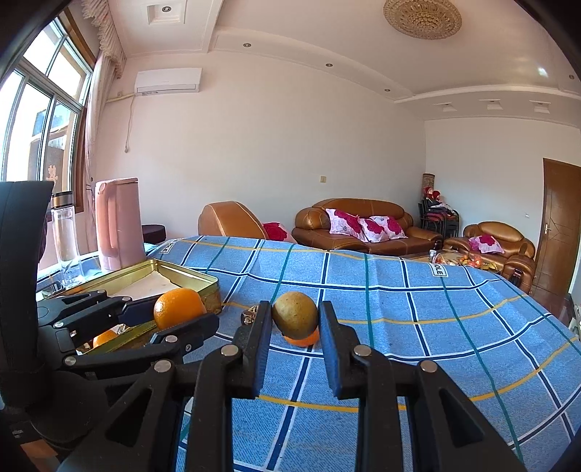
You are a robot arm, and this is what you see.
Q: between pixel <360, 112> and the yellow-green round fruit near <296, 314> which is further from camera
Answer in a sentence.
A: Of pixel <360, 112> and the yellow-green round fruit near <296, 314>, the more distant from the viewpoint is pixel <360, 112>.
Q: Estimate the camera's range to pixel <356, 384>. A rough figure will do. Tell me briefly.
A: From the lens, pixel <356, 384> is about 6 cm away.
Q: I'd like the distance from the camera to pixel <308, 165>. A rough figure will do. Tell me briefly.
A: The camera is separated from pixel <308, 165> by 278 cm.
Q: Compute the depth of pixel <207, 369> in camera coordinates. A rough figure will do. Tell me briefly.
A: The distance between the lens and pixel <207, 369> is 6 cm.
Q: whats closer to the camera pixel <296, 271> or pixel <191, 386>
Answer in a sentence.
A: Of pixel <296, 271> and pixel <191, 386>, the shallower in depth is pixel <191, 386>.
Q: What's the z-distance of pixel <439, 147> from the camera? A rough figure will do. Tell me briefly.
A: The camera is separated from pixel <439, 147> by 335 cm.
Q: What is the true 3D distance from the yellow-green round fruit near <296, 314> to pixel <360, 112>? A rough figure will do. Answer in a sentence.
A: The 3D distance between the yellow-green round fruit near <296, 314> and pixel <360, 112> comes to 369 cm.
